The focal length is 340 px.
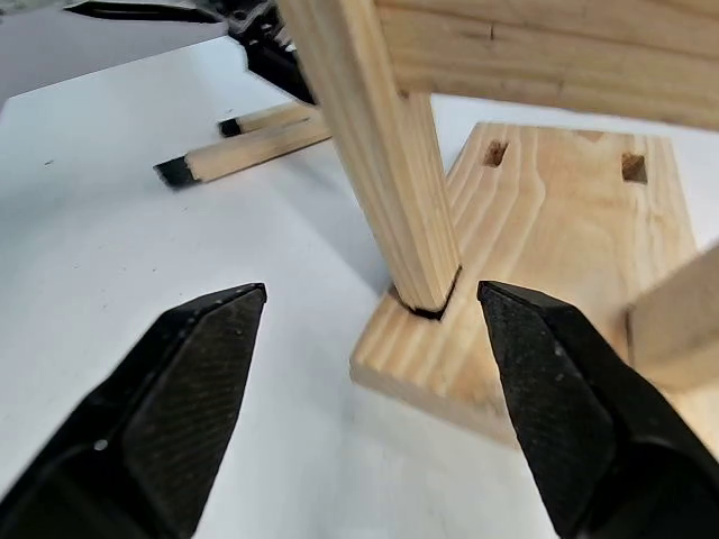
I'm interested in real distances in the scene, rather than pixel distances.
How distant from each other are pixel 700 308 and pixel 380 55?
4.68 inches

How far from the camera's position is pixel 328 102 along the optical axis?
0.316 feet

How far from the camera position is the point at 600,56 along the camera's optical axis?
2.63 inches

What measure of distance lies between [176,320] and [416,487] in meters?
0.109

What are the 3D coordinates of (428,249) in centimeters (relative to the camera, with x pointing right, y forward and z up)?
(2.4, 13.0, 1.2)

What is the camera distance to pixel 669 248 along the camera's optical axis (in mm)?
167

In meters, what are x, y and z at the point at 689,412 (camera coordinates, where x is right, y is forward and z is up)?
(0.114, 0.119, -0.046)

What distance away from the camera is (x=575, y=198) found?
200mm

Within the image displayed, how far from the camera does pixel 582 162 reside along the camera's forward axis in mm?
223

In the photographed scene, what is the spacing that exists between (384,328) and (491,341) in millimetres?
64

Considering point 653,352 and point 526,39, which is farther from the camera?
point 653,352

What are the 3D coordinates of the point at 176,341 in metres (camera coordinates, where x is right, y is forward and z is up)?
(-0.034, 0.062, -0.011)

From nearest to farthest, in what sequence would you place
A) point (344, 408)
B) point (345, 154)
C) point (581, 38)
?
1. point (581, 38)
2. point (345, 154)
3. point (344, 408)

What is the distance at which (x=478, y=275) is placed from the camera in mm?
169

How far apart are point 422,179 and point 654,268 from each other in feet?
0.417

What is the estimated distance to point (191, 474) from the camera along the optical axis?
6.3cm

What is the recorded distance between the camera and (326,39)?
0.082 metres

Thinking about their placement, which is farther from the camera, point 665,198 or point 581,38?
point 665,198

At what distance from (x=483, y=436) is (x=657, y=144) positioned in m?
0.233

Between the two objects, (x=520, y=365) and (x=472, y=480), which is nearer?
(x=520, y=365)

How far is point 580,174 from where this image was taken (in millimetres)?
214

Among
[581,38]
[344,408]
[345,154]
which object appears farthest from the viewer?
[344,408]

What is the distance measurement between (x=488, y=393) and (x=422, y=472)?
4.0 centimetres
